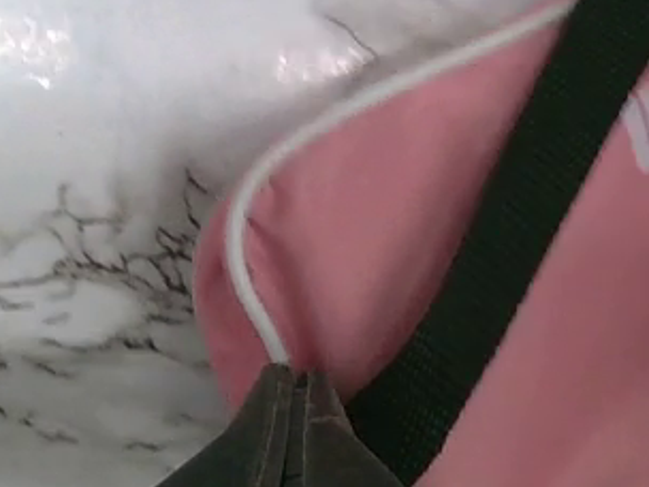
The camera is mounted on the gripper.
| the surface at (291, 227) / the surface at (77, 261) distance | 44 mm |
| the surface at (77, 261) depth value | 167 mm |
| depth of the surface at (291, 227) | 163 mm |
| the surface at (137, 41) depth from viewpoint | 166 mm |
